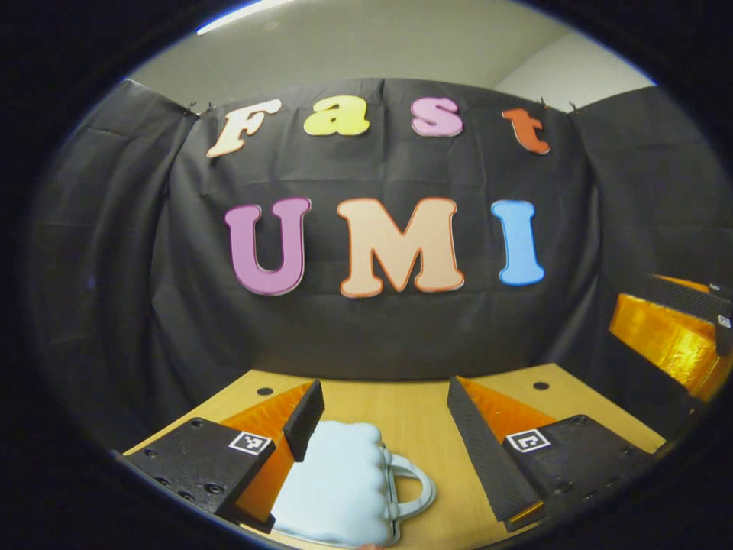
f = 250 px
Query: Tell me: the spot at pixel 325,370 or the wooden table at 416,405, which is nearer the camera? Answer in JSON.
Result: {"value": "wooden table at 416,405"}
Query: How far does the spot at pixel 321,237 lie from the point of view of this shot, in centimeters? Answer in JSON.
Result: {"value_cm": 66.9}
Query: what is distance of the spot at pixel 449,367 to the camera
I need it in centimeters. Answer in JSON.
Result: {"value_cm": 67.3}
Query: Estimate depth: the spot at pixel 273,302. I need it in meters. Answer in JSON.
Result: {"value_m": 0.699}
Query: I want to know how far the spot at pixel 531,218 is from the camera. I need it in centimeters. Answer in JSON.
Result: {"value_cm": 61.7}
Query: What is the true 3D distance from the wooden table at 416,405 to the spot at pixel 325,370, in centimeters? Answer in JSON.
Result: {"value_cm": 31.1}
